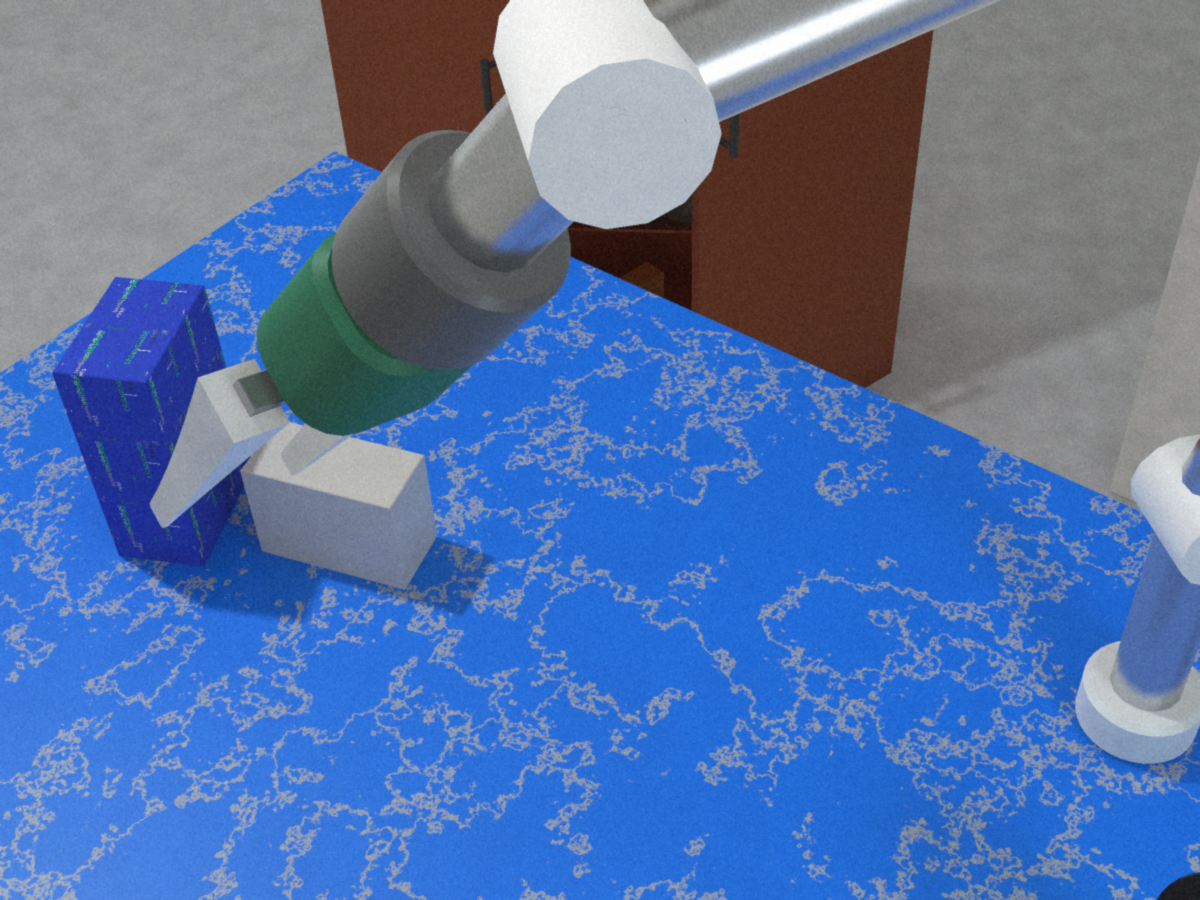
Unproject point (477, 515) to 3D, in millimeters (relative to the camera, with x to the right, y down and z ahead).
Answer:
(-86, 46, 1111)

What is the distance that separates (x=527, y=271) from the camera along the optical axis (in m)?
0.511

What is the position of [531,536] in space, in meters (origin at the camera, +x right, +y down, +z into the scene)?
(-0.047, 0.060, 1.095)

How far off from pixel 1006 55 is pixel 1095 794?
255.9 centimetres

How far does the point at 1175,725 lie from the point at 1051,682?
0.087 metres

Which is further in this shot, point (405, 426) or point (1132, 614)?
point (405, 426)

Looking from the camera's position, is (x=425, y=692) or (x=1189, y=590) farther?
(x=425, y=692)

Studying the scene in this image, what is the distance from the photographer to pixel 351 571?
3.514 feet

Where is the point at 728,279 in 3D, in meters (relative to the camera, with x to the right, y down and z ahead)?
(0.173, -0.230, 2.146)

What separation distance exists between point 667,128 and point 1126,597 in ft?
2.320

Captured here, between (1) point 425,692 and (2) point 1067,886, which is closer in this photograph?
(2) point 1067,886

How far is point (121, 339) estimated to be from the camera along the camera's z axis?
0.997m

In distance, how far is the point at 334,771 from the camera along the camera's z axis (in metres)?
0.962

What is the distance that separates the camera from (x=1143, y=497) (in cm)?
84.7

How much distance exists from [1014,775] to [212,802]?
47.7 cm

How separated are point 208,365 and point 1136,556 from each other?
63.1 cm

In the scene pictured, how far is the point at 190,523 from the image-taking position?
3.459 ft

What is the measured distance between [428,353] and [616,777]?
0.491 m

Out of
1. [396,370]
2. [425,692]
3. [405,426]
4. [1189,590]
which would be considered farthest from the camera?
[405,426]

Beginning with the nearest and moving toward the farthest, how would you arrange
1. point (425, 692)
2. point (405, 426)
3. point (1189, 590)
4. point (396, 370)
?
point (396, 370)
point (1189, 590)
point (425, 692)
point (405, 426)

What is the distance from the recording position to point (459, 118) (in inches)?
81.61

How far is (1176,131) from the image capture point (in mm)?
3009

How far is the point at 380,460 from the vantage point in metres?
1.040
